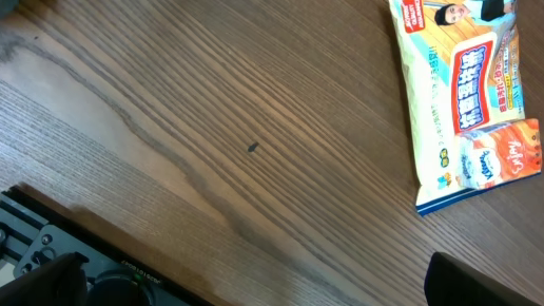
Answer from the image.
For the spot at pixel (508,271) versus the spot at pixel (511,33), closer to the camera is the spot at pixel (511,33).
Seen from the camera, the spot at pixel (3,108) lies at a depth of 11.9 inches.
The spot at pixel (325,155) has a depth from the camera of 13.9 inches.
The photo places the spot at pixel (23,13) at a depth of 11.4 inches.
The segment joining the spot at pixel (511,33) and the spot at pixel (508,271) has a length of 10.8 inches.
